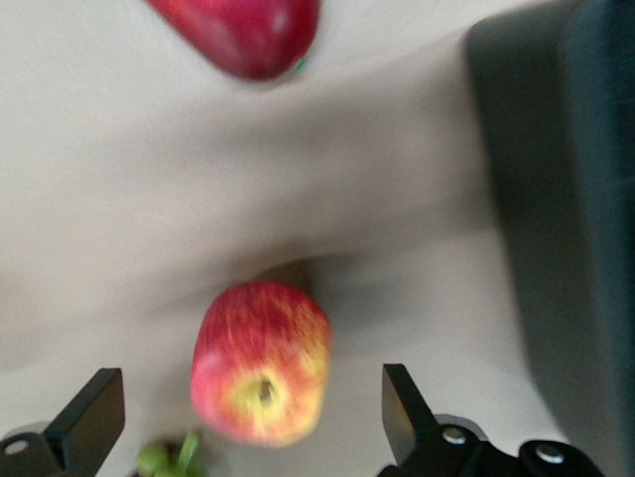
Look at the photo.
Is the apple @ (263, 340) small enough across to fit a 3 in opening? Yes
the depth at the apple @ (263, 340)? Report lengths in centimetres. 19.0
